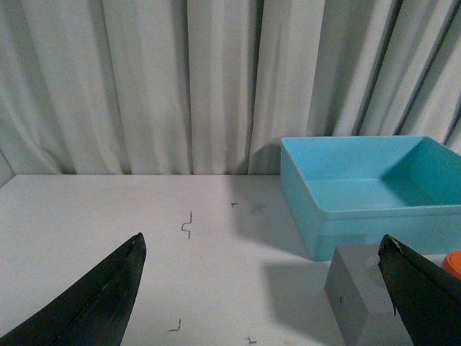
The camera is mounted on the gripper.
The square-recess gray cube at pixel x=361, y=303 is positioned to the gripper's right.
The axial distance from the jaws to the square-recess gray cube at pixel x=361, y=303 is one hundred seven millimetres.
